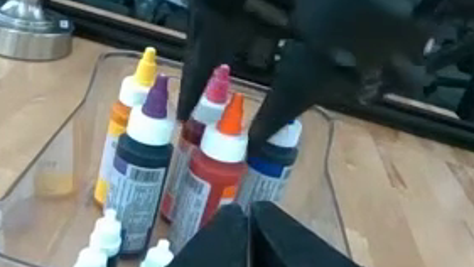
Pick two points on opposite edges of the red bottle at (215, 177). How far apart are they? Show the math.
Actual size ≈ 3.3 cm
Endpoints: (189, 165), (236, 187)
Apparent size = √((236 − 189)² + (187 − 165)²) = 52 px
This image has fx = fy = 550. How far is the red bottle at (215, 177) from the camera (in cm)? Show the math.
Distance from the camera = focal length × actual size / apparent size = 550 × 3.3 / 52 = 34.9 cm
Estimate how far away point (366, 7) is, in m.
0.25
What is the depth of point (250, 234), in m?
0.09
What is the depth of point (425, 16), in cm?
25.5
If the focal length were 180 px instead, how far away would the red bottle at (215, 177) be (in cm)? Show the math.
Distance from the camera = focal length × actual size / apparent size = 180 × 3.3 / 52 = 11.4 cm
